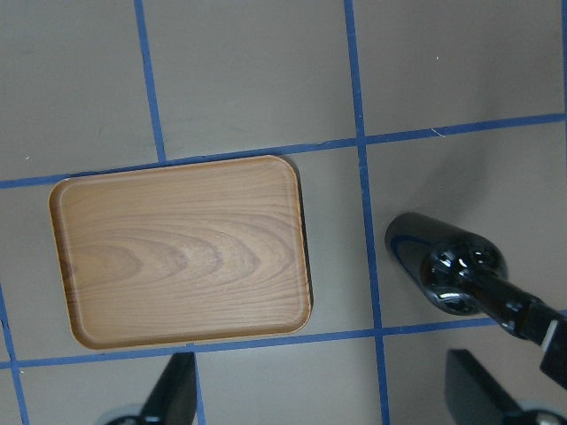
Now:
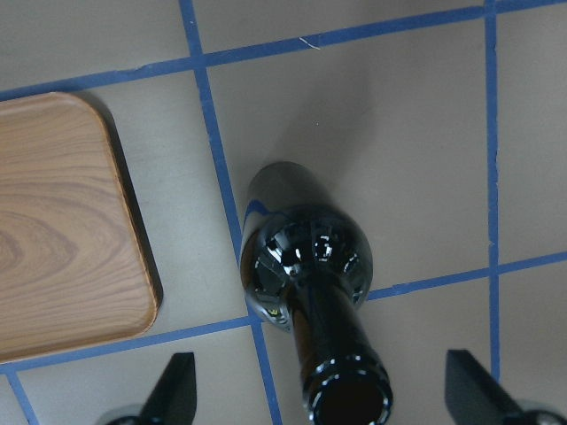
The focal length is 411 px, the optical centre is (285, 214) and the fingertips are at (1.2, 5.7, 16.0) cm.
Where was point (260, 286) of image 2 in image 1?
[436, 282]
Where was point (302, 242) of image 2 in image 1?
[463, 255]
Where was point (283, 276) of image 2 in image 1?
[455, 275]
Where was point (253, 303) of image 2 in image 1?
[429, 292]
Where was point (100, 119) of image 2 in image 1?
[295, 173]
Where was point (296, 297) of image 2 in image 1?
[471, 284]
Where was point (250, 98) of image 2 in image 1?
[393, 167]
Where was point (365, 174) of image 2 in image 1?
[475, 226]
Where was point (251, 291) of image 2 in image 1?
[428, 286]
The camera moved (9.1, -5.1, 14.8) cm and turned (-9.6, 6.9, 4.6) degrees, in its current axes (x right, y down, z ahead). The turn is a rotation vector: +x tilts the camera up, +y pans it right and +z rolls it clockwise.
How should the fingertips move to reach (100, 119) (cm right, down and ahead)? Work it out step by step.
Match in image 1: (295, 173)
Lens distortion: small
Corrected for the turn = (295, 173) rotated by (9.6, -6.9, -4.6) degrees = (239, 103)
Shift in x = 239 − 100 = 139 px
Pixels from centre = 239 − 285 = -46 px
Depth = (focal length × move right − pixels from centre × move ahead) ÷ shift = (411 × 9.1 − (-46) × 14.8) ÷ 139 = (3740.1 − (-680.8)) ÷ 139 = 4420.9 ÷ 139 = 31.8 cm
Right of the camera = (x − centre x) × depth ÷ focal length = (100 − 285) × 31.8 ÷ 411 = -14.3 cm
Down from the camera = (y − centre y) × depth ÷ focal length = (119 − 214) × 31.8 ÷ 411 = -7.4 cm
From the fingertips = (right, down, depth) − fingertips = (-14.3, -7.4, 31.8) − (1.2, 5.7, 16.0) = (-15.5, -13.1, 15.8) cm
Would closing now pinch that exact spot? no
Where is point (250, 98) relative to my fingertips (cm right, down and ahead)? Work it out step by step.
Match in image 1: (393, 167)
Lens distortion: small
Corrected for the turn = (393, 167) rotated by (9.6, -6.9, -4.6) degrees = (337, 90)
Shift in x = 337 − 250 = 87 px
Pixels from centre = 337 − 285 = 52 px
Depth = (focal length × move right − pixels from centre × move ahead) ÷ shift = (411 × 9.1 − 52 × 14.8) ÷ 87 = (3740.1 − 769.6) ÷ 87 = 2970.5 ÷ 87 = 34.1 cm
Right of the camera = (x − centre x) × depth ÷ focal length = (250 − 285) × 34.1 ÷ 411 = -2.9 cm
Down from the camera = (y − centre y) × depth ÷ focal length = (98 − 214) × 34.1 ÷ 411 = -9.6 cm
From the fingertips = (right, down, depth) − fingertips = (-2.9, -9.6, 34.1) − (1.2, 5.7, 16.0) = (-4.1, -15.3, 18.1) cm
Would closing now pinch that exact spot? no
